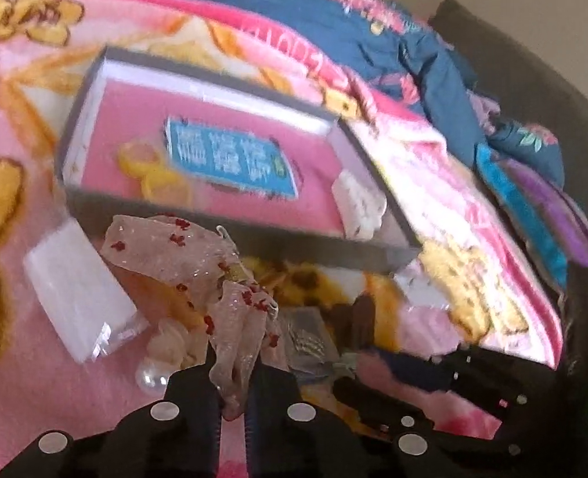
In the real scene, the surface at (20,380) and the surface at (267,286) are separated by 0.165 m, point to point.
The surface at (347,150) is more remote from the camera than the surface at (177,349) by 0.278 m.
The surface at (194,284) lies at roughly 0.119 m from the camera.
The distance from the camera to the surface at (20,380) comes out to 0.116 m.
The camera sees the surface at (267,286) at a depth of 0.242 m.
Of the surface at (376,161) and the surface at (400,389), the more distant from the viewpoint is the surface at (376,161).
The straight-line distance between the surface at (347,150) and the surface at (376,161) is 0.086 m.
